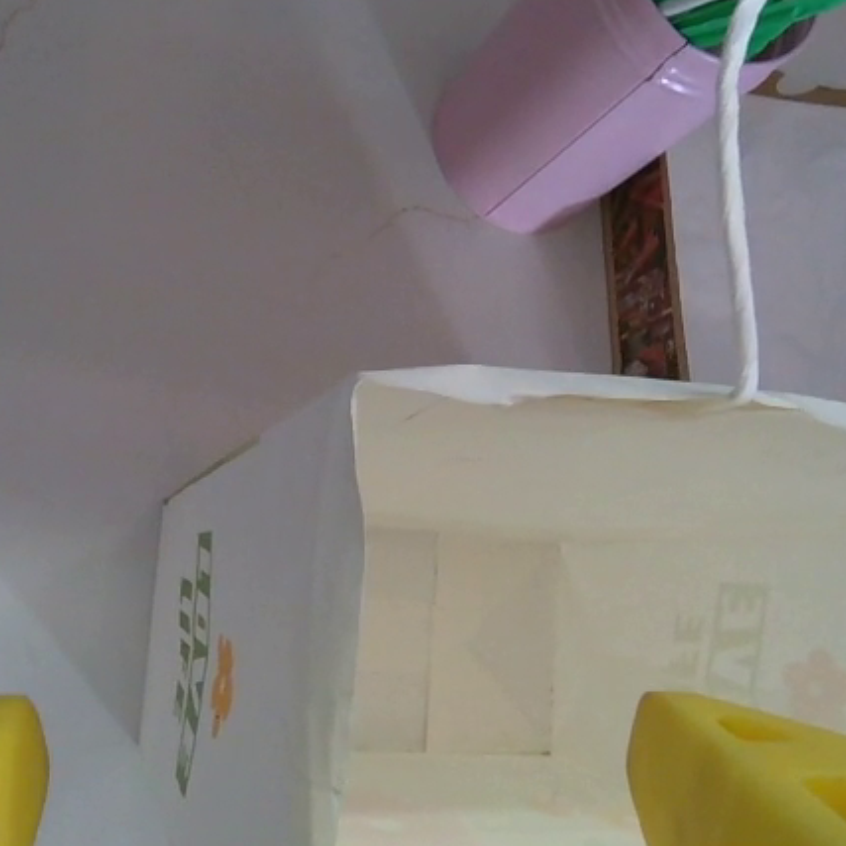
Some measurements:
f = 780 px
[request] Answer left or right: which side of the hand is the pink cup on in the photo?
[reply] right
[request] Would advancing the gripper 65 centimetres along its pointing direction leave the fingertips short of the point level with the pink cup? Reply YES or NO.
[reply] NO
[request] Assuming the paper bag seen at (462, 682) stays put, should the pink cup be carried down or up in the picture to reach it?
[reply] down
